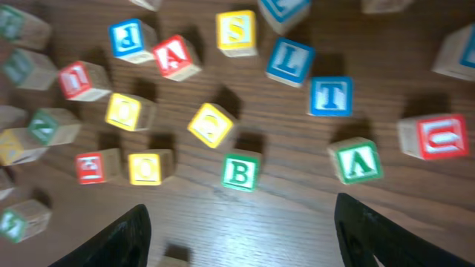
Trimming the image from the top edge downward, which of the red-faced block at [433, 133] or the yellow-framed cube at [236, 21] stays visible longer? the red-faced block
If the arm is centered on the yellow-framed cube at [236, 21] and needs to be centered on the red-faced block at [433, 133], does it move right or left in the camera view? right
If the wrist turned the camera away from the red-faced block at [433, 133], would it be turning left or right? left
